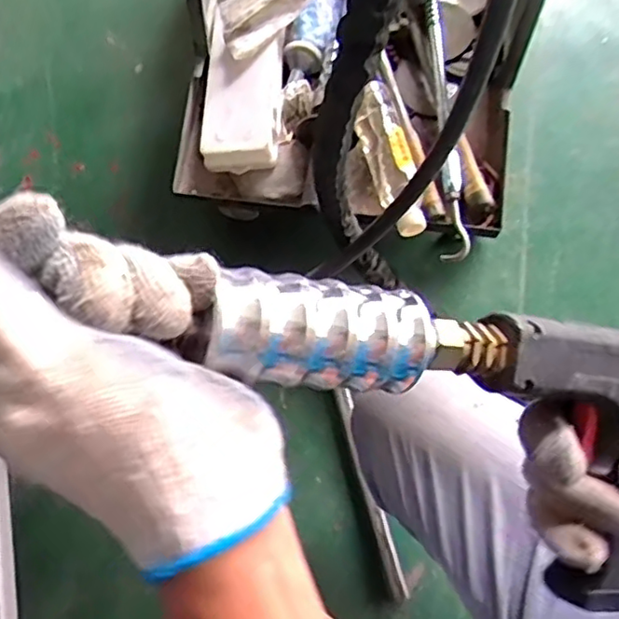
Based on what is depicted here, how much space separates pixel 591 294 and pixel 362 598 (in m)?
0.527

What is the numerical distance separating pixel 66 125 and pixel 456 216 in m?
0.592

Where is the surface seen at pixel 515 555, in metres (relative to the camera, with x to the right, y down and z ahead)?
(0.168, 0.199, 0.525)

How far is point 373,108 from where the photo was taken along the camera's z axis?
81.5 cm

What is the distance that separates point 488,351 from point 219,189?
58.6 centimetres

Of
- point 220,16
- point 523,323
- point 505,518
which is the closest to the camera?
point 523,323

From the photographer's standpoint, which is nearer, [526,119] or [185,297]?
[185,297]

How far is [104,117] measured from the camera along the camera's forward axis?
977mm

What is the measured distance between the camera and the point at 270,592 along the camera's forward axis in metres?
0.229

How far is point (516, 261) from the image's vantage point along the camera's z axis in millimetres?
906

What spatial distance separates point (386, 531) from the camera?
2.573ft

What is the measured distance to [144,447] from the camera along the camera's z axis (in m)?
0.192

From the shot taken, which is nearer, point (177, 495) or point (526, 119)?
point (177, 495)

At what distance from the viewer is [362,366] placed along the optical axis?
0.274m

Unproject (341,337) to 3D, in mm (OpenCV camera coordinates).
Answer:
(13, 11, 266)

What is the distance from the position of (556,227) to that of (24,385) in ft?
2.806

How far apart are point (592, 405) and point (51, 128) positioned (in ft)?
2.891

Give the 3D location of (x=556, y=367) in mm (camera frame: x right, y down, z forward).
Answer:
(121, 29, 317)

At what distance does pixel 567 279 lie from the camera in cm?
92.3

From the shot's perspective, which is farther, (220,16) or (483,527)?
(220,16)

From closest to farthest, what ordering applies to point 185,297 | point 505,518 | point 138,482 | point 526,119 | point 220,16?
point 138,482, point 185,297, point 505,518, point 220,16, point 526,119

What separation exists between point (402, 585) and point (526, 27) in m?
0.674

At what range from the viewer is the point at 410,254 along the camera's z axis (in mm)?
896
